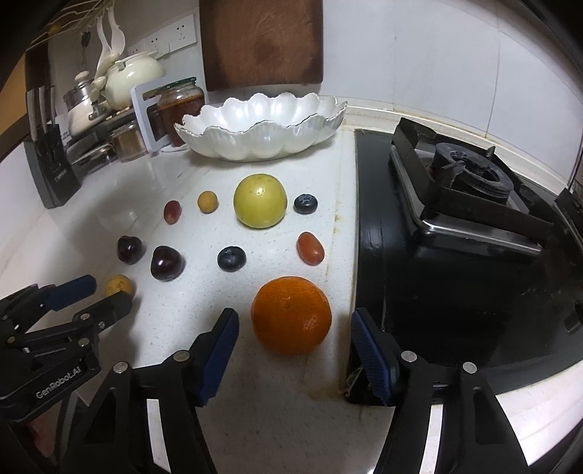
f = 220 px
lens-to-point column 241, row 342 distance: 13.1 cm.
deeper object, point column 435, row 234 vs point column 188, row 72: Point column 188, row 72.
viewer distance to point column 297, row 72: 34.5 cm.
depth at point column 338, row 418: 9.6 cm.
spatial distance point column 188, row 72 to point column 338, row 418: 67.9 cm.
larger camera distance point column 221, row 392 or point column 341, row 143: Point column 341, row 143.
